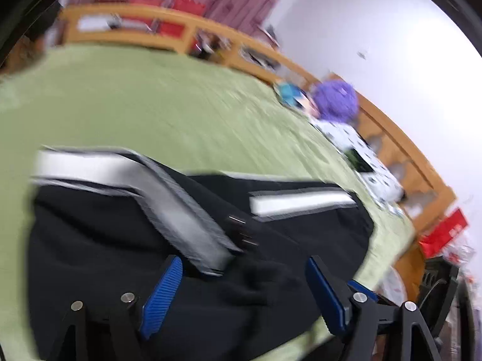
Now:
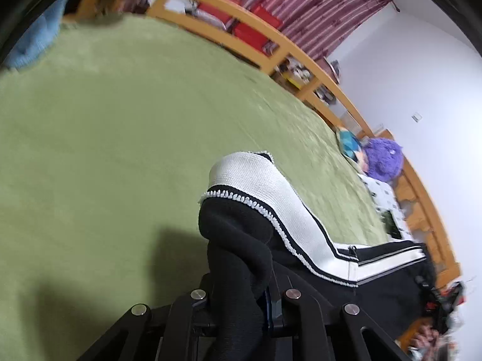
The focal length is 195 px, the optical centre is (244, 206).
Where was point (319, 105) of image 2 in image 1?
[250, 67]
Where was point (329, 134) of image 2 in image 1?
[264, 90]
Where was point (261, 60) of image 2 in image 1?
[175, 44]
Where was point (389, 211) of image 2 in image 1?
[353, 149]
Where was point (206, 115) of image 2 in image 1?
[94, 102]
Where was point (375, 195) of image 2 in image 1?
[331, 136]
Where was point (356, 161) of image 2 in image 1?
[301, 108]
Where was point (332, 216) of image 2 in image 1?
[239, 149]
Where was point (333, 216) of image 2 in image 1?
[241, 149]
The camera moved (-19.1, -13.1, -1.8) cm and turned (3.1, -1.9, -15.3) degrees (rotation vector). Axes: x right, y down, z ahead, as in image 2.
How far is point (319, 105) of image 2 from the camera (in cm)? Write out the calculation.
Match in image 1: (250, 67)
Lens distortion: too large to triangulate
Depth by eye: about 103.6 cm
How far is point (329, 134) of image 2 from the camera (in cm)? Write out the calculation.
Match in image 1: (264, 90)
Lens distortion: too large to triangulate
Depth by eye: about 104.6 cm
